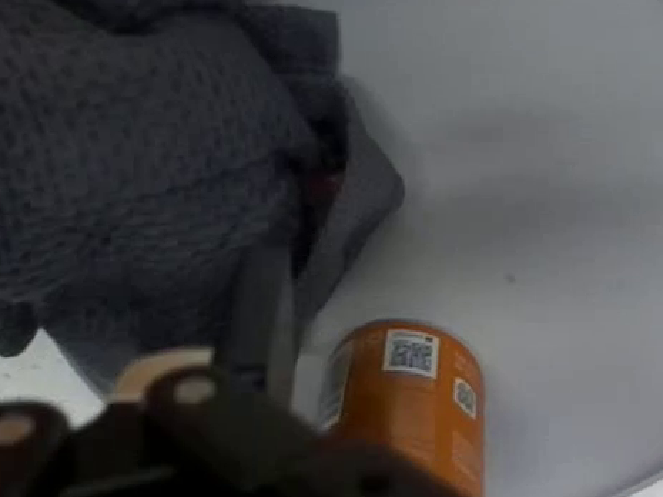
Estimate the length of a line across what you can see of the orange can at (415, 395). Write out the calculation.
Actual size ~ 5.7 cm
Opposite edges: (331, 356), (484, 427)
Size in pixels = sqrt((484 - 331)**2 + (427 - 356)**2) = 169 px
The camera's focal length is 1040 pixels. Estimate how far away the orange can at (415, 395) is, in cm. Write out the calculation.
Depth = focal length * actual size / size in pixels = 1040 * 5.7 / 169 = 35.1 cm
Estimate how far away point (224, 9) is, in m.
0.287
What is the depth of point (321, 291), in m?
0.297
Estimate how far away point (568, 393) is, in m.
0.366
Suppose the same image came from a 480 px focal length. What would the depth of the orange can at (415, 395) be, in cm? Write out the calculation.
Depth = focal length * actual size / size in pixels = 480 * 5.7 / 169 = 16.2 cm
